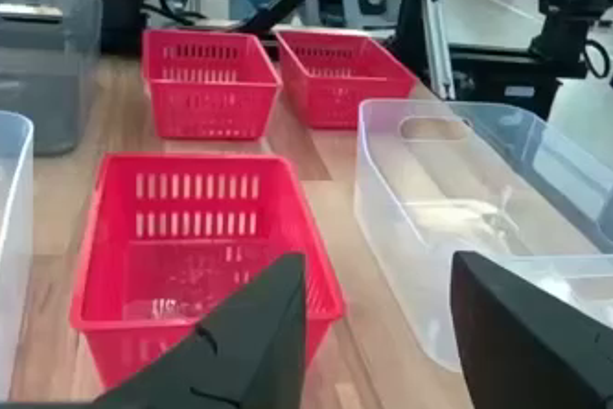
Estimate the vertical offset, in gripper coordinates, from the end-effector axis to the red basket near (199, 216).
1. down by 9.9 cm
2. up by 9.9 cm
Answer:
1
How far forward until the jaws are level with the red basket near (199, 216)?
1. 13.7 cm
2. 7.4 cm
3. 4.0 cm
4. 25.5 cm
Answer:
4
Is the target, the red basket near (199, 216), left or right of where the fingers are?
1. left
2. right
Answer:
1
